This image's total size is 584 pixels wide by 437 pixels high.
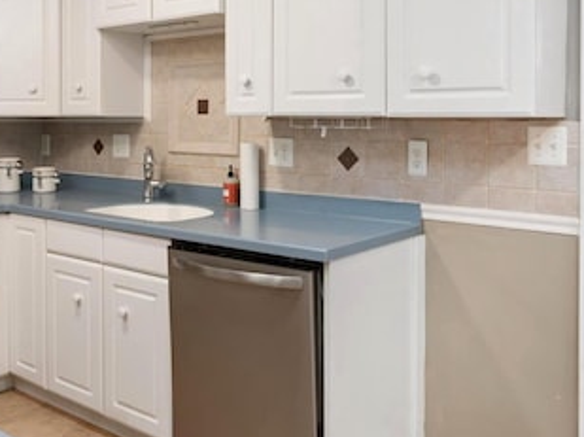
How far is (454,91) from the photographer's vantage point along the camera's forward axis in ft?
7.34

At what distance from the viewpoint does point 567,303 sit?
8.20ft

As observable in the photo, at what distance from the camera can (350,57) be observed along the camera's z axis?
2.40 meters

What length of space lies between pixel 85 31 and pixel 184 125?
27.1 inches

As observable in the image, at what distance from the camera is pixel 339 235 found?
94.2 inches

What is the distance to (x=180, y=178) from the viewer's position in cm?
340

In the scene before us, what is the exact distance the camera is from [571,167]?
95.7 inches

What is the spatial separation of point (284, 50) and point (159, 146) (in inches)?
45.6

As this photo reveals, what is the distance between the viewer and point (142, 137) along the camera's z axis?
3532 mm

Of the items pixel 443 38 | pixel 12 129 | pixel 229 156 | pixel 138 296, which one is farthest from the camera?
pixel 12 129

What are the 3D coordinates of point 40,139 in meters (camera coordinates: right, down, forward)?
(-1.52, -0.48, 4.02)

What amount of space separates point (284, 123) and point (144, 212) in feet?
2.72

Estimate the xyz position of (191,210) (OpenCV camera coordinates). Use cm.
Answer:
(-47, -4, 325)

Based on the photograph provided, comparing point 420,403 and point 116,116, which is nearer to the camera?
point 420,403

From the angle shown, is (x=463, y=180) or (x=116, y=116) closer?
(x=463, y=180)

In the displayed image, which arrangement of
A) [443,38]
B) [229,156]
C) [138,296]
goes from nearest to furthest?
[443,38]
[138,296]
[229,156]

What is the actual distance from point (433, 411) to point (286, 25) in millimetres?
1526

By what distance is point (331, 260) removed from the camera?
7.17ft

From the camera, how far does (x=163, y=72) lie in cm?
342

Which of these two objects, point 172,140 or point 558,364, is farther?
point 172,140

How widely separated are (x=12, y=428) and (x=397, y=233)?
5.99ft

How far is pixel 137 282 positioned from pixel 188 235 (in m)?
0.38

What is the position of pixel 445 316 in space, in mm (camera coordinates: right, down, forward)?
(543, 346, 2721)
